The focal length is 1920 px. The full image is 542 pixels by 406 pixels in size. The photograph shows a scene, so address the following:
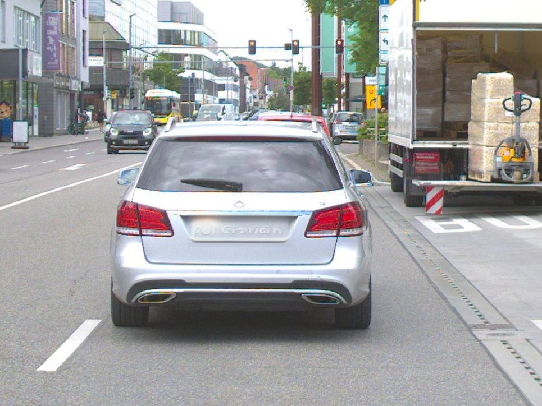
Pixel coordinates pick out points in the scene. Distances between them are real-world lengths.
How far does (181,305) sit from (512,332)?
2.76m

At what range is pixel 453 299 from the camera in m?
16.1

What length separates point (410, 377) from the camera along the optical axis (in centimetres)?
1145

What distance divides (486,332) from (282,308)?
83.2 inches

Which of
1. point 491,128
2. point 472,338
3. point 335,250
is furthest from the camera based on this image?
point 491,128

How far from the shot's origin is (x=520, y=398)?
10.6m

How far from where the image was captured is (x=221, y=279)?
12.3 m

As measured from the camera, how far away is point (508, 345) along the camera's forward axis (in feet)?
42.9

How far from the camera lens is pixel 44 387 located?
35.7ft

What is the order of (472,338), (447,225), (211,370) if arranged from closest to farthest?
(211,370) → (472,338) → (447,225)

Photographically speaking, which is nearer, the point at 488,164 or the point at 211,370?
the point at 211,370

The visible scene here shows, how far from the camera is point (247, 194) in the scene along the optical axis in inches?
489

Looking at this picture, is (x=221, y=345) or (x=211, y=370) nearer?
(x=211, y=370)

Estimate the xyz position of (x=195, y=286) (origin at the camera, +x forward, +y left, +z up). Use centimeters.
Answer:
(1231, 48, -53)

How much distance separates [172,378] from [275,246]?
1372 millimetres

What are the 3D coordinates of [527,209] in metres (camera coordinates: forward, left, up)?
(29.30, -3.90, -0.10)

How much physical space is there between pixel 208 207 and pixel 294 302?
828 mm

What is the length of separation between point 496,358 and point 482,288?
4.72 metres

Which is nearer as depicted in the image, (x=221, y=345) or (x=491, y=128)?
(x=221, y=345)

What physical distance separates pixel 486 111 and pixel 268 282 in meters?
21.7

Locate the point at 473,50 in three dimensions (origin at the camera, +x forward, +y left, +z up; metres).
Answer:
(34.52, -3.64, 2.73)

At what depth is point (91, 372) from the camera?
11466 mm

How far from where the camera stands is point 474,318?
14770 mm
